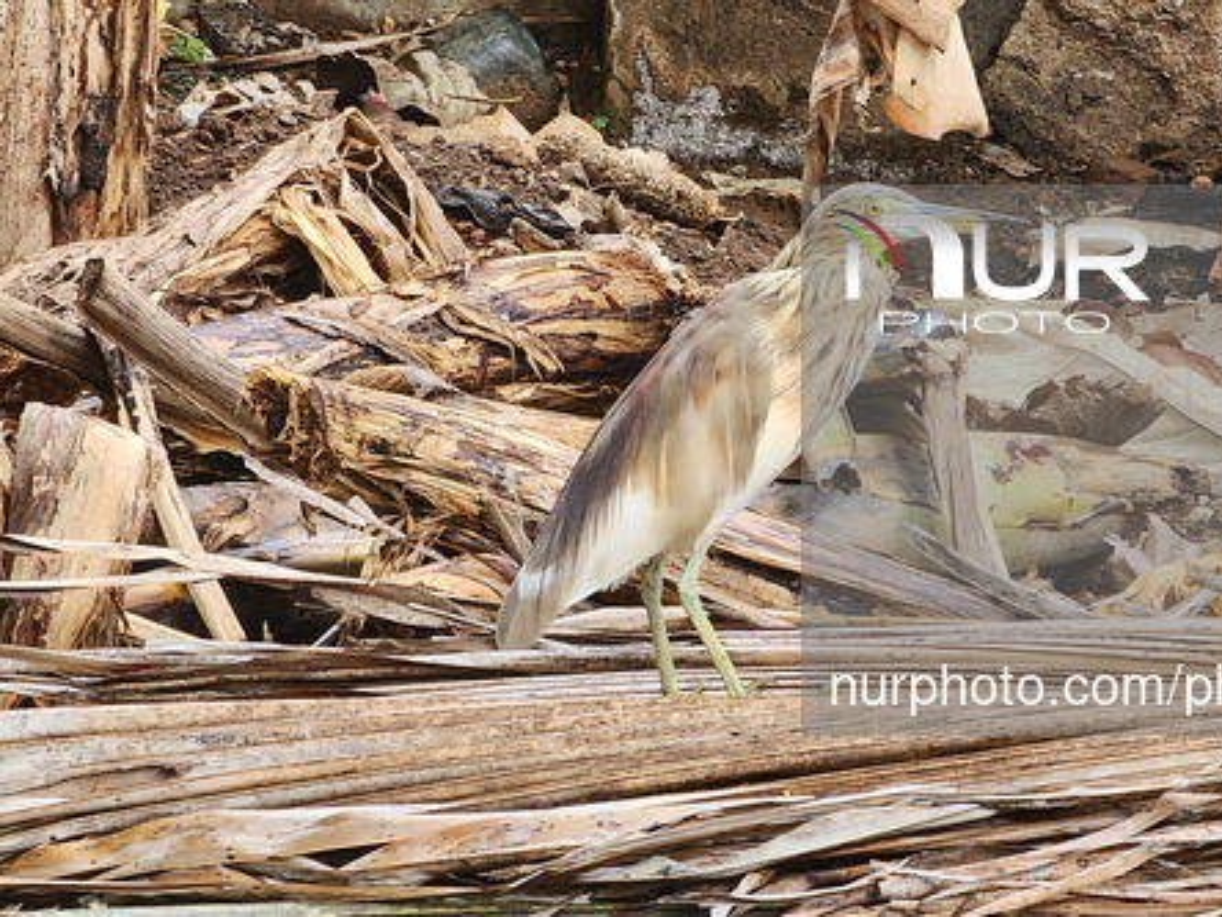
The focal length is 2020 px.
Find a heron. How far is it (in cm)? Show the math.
Position in the image: (719, 417)
Opposite edges: (516, 648), (906, 196)
Size in the image = sqrt((906 - 516)^2 + (648 - 196)^2) = 597 px
Actual size: about 37.6 cm
Depth = focal length * actual size / size in the image = 2020 * 37.6 / 597 = 127.2 cm
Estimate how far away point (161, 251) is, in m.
2.119
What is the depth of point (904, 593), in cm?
145.6
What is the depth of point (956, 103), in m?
1.422
